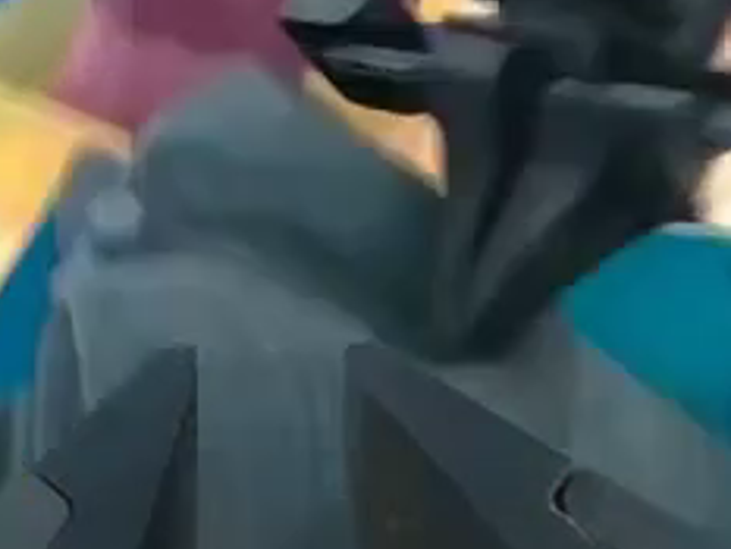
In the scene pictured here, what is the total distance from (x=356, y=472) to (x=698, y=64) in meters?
0.195

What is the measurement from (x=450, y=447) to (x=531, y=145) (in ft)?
0.649

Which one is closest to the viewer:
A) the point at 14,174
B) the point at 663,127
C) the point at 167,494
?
the point at 167,494

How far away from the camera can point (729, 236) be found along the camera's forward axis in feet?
1.175

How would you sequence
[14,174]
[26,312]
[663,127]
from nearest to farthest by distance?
[663,127] < [26,312] < [14,174]

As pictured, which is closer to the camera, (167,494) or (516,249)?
(167,494)

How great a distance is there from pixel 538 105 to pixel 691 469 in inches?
4.67

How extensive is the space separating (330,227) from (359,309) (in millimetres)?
23

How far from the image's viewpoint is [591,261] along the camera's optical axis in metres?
0.284

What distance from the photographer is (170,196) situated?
26.1cm

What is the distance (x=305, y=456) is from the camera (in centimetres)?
22.5

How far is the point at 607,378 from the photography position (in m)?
0.315

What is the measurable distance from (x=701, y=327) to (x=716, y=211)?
14.3cm

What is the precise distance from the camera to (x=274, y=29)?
1.475 ft

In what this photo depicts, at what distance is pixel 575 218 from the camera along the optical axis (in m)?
0.270

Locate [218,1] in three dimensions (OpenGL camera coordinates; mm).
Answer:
(-66, 122, -443)

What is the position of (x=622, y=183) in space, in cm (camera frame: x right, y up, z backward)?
(6.2, 2.3, -26.6)

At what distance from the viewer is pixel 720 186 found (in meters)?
0.517

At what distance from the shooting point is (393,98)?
0.309 meters

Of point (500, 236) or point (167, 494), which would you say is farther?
point (500, 236)

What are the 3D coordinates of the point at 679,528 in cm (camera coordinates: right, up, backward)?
(2.0, -1.7, -7.2)

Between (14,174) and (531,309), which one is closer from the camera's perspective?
(531,309)

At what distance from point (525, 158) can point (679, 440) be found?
10.3 centimetres
